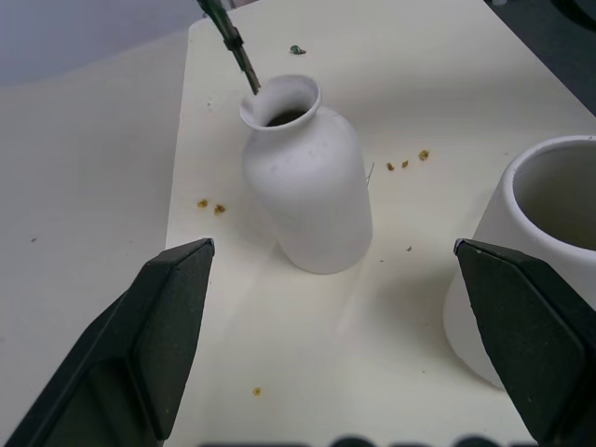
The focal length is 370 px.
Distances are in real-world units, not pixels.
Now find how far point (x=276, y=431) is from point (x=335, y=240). 0.131 m
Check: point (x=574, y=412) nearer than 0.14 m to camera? yep
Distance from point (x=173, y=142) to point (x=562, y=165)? 0.397 m
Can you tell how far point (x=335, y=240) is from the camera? 0.248 m
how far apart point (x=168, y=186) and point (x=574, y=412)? 0.391 m
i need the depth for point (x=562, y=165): 0.147 m
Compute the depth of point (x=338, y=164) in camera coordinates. 0.210 m
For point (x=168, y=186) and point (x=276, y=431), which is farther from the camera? point (x=168, y=186)
